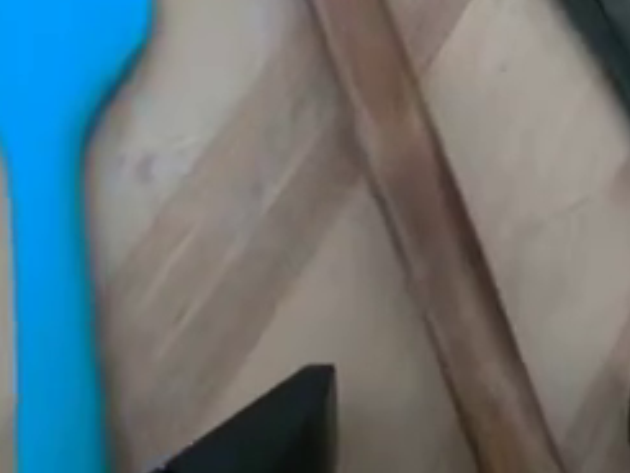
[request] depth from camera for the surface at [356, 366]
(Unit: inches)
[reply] 4.5 in or so.
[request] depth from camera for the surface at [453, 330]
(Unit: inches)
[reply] 4.1 in or so.
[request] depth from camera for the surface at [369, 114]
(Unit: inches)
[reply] 4.5 in or so.
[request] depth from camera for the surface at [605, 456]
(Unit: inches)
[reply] 4.1 in or so.
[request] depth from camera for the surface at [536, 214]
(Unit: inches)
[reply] 4.6 in or so.
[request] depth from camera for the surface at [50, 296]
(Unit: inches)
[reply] 4.6 in or so.
